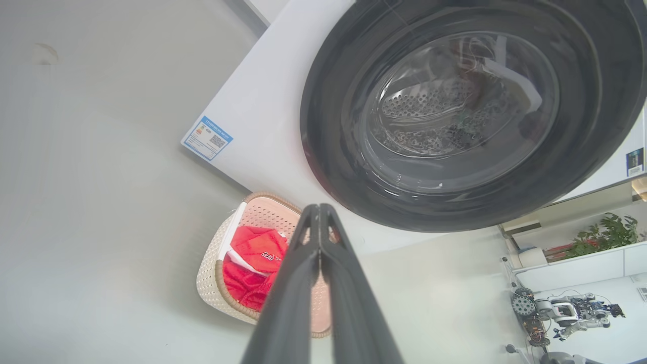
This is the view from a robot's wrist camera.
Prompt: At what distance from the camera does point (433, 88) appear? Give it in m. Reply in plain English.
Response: Estimated at 0.394 m.

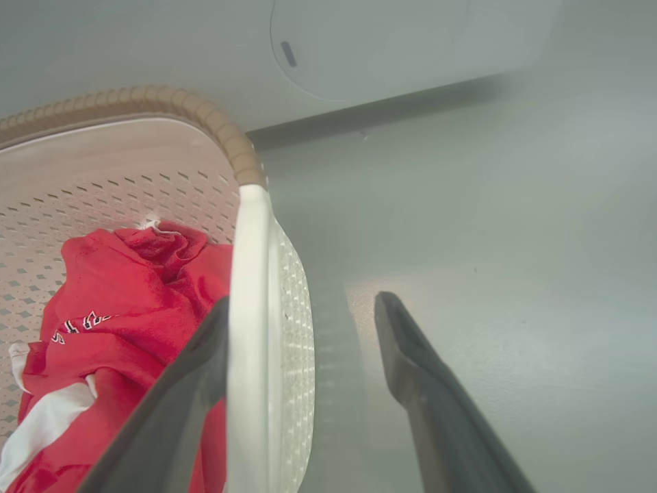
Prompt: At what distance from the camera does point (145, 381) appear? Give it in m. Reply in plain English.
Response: Estimated at 0.176 m.

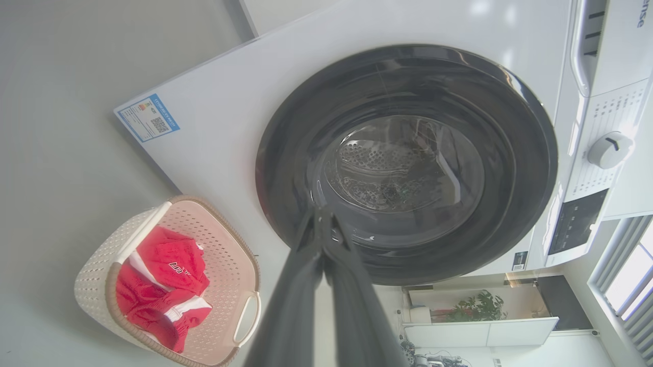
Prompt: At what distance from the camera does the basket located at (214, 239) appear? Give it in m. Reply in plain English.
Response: Estimated at 0.547 m.

